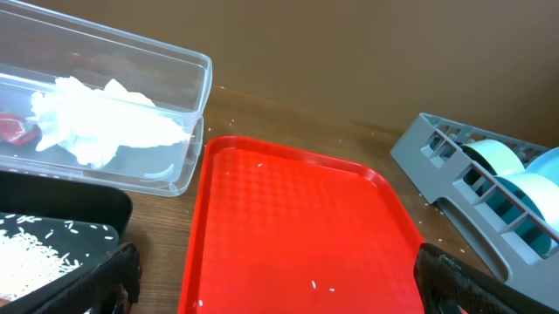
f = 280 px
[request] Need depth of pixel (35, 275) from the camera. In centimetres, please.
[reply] Roughly 20.8 cm.
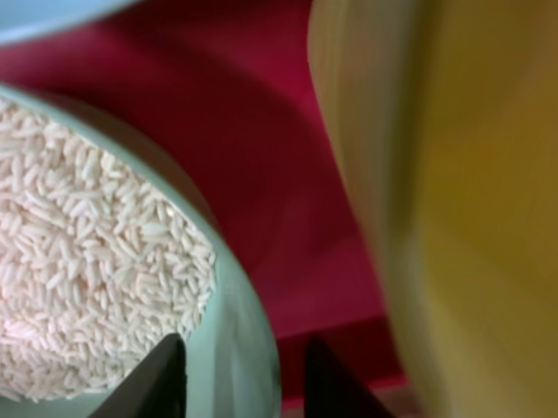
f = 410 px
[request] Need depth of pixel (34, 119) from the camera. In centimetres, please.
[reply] Roughly 8.6 cm.
